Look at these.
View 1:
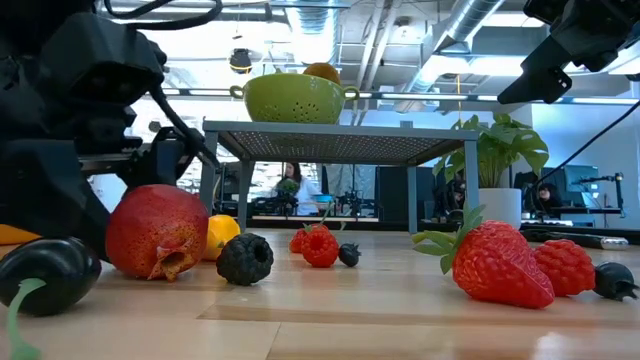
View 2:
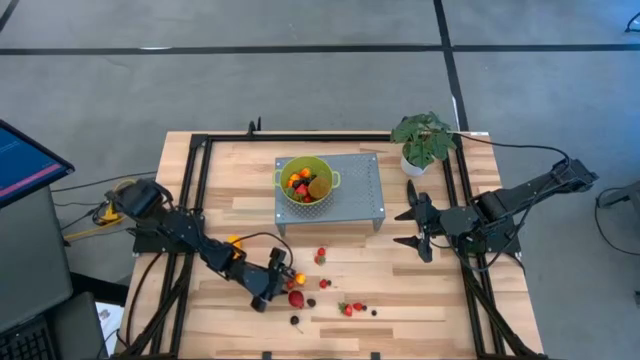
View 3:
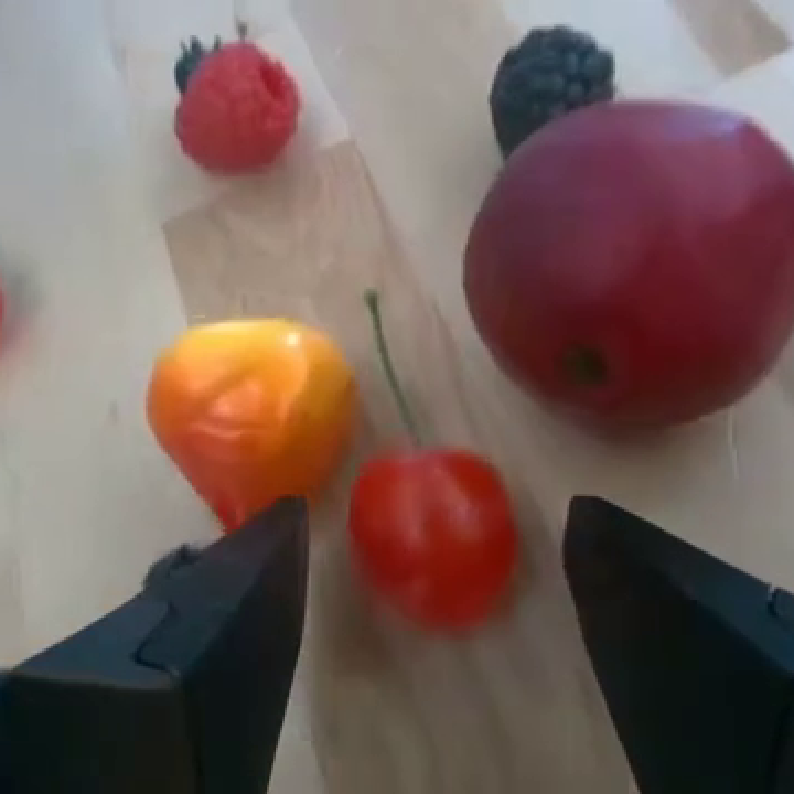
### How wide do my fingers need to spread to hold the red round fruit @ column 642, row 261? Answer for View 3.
About 45 mm

